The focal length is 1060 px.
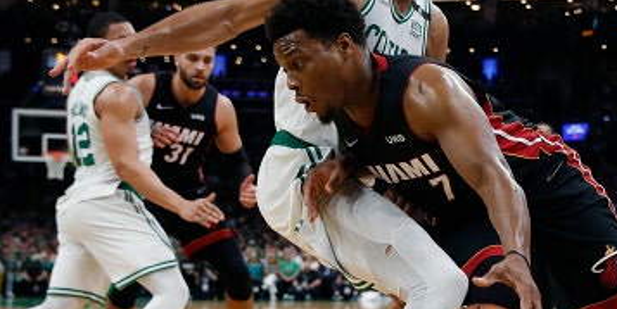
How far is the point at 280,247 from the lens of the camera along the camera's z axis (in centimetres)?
2601

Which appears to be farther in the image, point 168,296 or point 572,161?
point 168,296

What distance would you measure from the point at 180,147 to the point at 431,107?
3.41m

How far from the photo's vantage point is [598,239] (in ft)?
11.6

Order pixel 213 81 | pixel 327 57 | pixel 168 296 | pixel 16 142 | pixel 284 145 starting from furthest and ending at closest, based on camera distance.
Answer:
1. pixel 213 81
2. pixel 16 142
3. pixel 168 296
4. pixel 284 145
5. pixel 327 57

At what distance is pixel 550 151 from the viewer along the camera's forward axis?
3.74 meters

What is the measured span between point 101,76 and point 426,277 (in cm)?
301

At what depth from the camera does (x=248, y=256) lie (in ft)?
73.1

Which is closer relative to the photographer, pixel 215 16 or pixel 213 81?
pixel 215 16

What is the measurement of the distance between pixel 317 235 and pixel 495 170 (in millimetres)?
869

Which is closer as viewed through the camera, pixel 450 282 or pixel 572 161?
pixel 450 282

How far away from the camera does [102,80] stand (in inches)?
221

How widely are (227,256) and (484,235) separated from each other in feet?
9.74

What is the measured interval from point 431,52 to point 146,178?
5.87ft

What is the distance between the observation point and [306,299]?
2159 centimetres

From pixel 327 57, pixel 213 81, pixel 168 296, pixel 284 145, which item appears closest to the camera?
pixel 327 57

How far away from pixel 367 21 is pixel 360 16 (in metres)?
0.42

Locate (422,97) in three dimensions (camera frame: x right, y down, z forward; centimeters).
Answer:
(33, -17, 304)

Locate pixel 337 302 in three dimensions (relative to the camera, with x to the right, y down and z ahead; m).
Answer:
(0.57, 2.85, 20.33)

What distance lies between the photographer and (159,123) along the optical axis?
6191 millimetres

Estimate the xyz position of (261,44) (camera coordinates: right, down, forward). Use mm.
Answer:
(-1572, -3750, 36032)

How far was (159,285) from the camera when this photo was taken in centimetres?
538

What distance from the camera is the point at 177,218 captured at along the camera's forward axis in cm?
624
